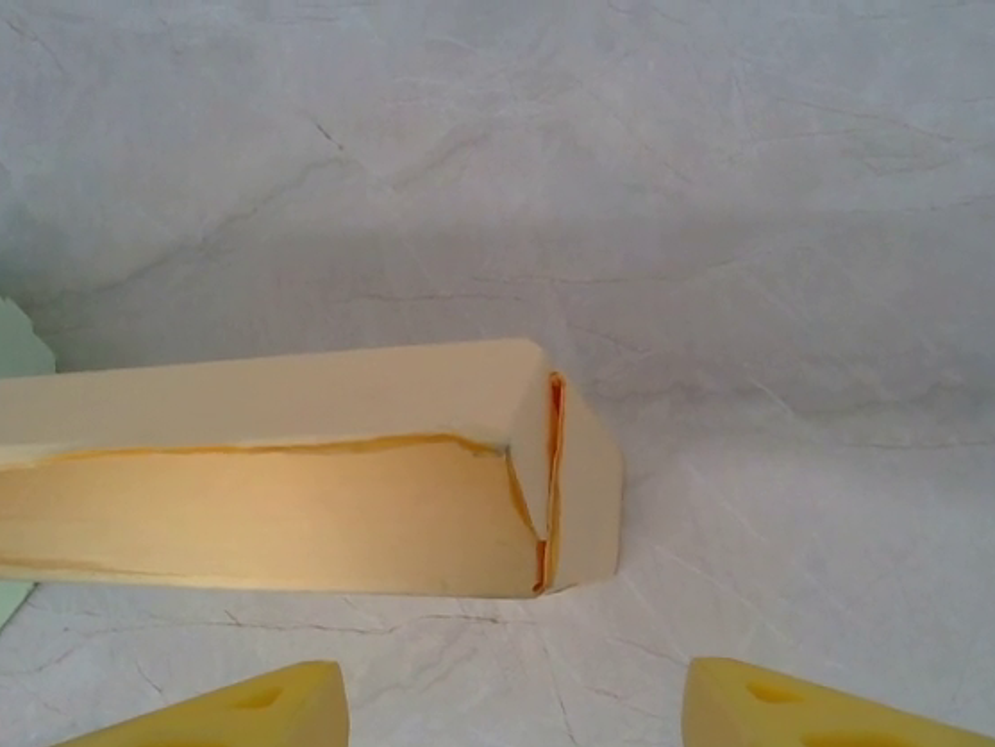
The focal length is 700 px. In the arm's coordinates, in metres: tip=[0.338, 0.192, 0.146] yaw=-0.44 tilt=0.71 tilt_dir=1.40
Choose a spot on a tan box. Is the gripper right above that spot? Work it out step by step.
Tan box: at (502, 508)
Going straight down, the gripper lands at: (607, 633)
Gap right in the image ≈ -0.006 m
Gap up in the image ≈ 0.027 m
Image right, in the arm's axes = (cos(yaw), sin(yaw)) = (cos(-0.44), sin(-0.44)) = (0.905, -0.426)
Image up, in the arm's axes = (-sin(yaw), cos(yaw)) = (0.426, 0.905)
Move = gap right · image right + gap up · image up = -0.006 · (0.905, -0.426) + 0.027 · (0.426, 0.905) = (0.006, 0.027) m
New position = tip + move = (0.338, 0.192) + (0.006, 0.027) = (0.344, 0.219) m
Length of the move = √(0.006² + 0.027²) = 0.028 m
Lined up (within 0.02 m)? 0.028 ≥ 0.02, so no
